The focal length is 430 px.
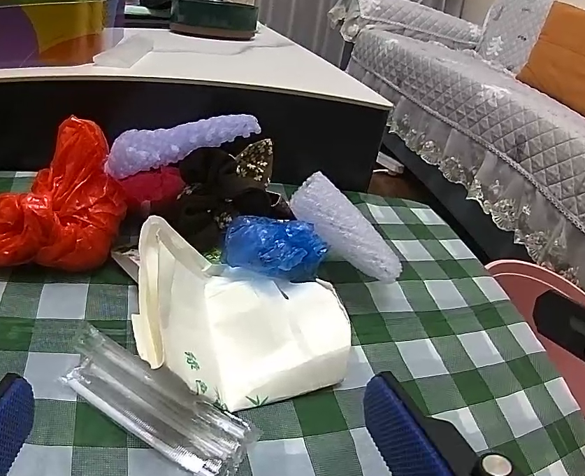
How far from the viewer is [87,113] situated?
339 mm

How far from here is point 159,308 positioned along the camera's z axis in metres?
0.167

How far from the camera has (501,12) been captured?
1.646 meters

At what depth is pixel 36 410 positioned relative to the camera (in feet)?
0.565

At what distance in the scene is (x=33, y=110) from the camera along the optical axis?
322 mm

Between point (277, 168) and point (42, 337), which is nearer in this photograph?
point (42, 337)

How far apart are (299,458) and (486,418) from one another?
129 millimetres

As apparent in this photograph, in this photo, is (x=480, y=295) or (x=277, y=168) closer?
(x=480, y=295)

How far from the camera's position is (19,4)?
0.293 m

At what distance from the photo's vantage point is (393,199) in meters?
0.461

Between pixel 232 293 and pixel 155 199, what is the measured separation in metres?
0.109

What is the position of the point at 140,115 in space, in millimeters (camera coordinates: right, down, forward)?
(-131, -111, 354)

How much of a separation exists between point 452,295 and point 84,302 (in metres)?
0.277

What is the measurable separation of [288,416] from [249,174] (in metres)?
0.191

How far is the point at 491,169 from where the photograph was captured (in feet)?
3.026

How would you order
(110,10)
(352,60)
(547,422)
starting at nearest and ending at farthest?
(547,422) < (110,10) < (352,60)

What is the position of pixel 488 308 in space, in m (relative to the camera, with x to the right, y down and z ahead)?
(0.167, 0.055, 0.330)

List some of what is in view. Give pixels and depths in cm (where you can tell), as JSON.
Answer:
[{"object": "blue plastic bag", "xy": [275, 248], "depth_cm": 24.3}, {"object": "clear plastic wrapper", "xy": [160, 416]}, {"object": "red plastic bag", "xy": [48, 213], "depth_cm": 23.2}, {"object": "purple foam net", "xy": [181, 143]}, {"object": "white paper bag", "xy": [251, 332], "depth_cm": 23.3}]
